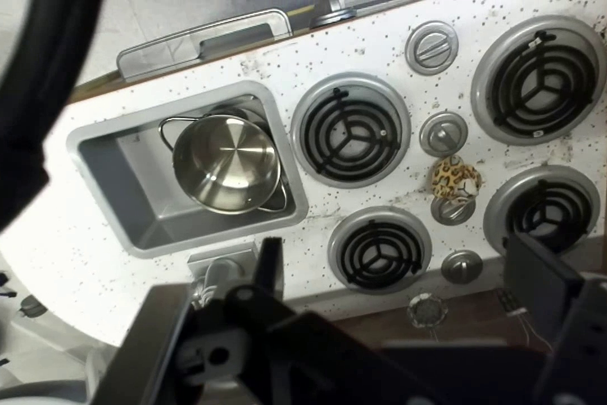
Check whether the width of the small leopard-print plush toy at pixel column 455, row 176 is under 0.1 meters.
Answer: yes
